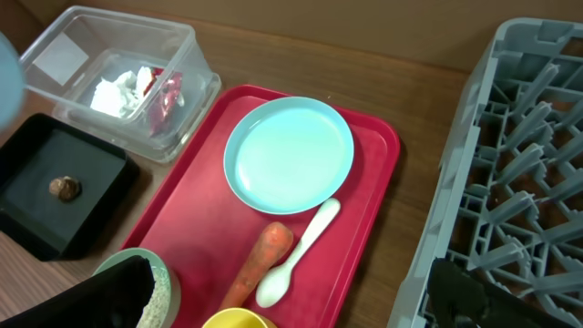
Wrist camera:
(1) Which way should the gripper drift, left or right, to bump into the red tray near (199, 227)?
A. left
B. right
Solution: A. left
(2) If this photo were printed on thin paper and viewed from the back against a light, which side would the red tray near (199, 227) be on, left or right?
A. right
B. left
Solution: A. right
